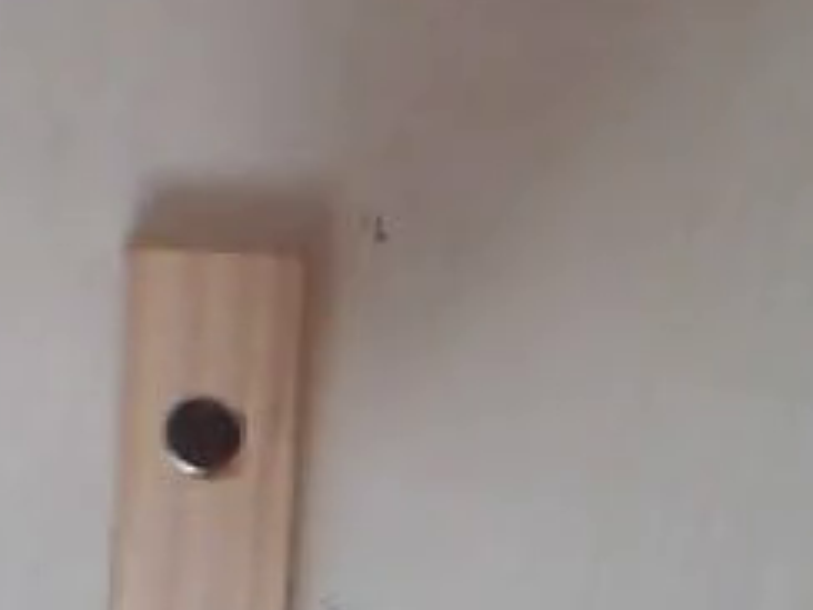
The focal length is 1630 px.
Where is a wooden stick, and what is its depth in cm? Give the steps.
Pixel: (201, 551)
Opposite edges: (118, 509), (291, 517)
Span in pixels = √((291 - 118)² + (517 - 509)²) = 173 px
Physical span ≈ 1.8 cm
Distance from the camera = focal length · physical span / span in pixels = 1630 · 1.8 / 173 = 17.0 cm
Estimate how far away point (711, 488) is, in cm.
16.6
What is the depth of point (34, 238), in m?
0.162
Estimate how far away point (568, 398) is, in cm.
16.5
